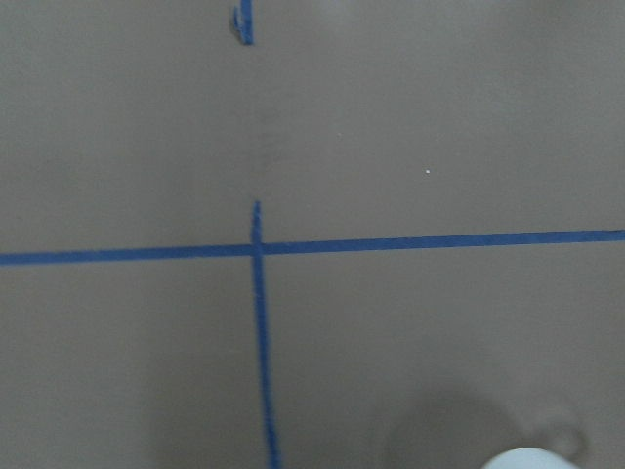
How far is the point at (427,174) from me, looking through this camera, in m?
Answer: ~0.374 m.
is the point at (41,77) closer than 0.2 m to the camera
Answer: Nope.
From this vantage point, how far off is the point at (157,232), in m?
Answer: ~0.363 m.
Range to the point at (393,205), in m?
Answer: ~0.370 m.
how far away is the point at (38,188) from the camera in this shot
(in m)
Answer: ~0.366 m.
